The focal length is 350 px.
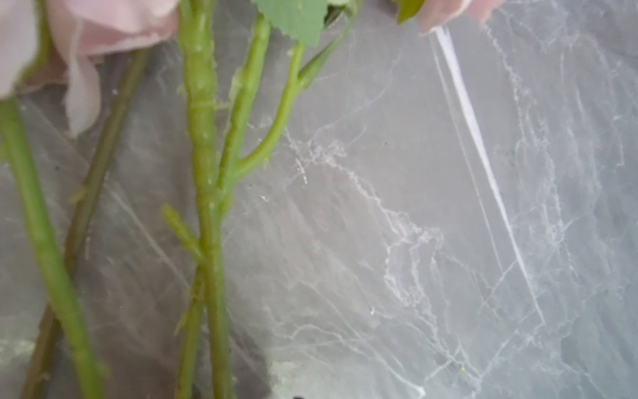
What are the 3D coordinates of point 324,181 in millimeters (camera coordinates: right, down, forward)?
(1, -5, 112)

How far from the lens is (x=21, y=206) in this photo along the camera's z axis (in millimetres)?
69

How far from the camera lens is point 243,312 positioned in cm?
9.7

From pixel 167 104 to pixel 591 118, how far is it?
18.8cm

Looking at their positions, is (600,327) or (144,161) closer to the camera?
(144,161)

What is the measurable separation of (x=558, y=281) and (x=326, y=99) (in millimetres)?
134

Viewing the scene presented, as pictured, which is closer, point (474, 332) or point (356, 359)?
point (356, 359)

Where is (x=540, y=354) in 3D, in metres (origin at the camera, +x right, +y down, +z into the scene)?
(0.093, 0.063, 0.167)

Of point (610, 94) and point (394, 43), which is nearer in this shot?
point (394, 43)

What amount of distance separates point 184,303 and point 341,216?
55mm

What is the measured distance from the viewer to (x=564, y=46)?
176 millimetres

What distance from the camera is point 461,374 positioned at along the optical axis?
14.2cm

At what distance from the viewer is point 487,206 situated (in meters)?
0.150

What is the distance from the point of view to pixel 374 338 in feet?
0.398

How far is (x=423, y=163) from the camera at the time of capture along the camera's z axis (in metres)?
0.133

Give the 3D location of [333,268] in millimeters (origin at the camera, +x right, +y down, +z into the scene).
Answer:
(4, 21, 113)

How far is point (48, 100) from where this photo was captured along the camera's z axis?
2.85 inches

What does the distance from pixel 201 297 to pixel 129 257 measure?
2.1 centimetres

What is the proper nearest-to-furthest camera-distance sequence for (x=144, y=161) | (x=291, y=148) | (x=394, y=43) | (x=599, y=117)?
1. (x=144, y=161)
2. (x=291, y=148)
3. (x=394, y=43)
4. (x=599, y=117)

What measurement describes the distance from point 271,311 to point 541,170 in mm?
131

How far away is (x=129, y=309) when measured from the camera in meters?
0.080

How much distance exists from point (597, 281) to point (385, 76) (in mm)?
145

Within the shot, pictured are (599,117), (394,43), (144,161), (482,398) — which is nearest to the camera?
(144,161)
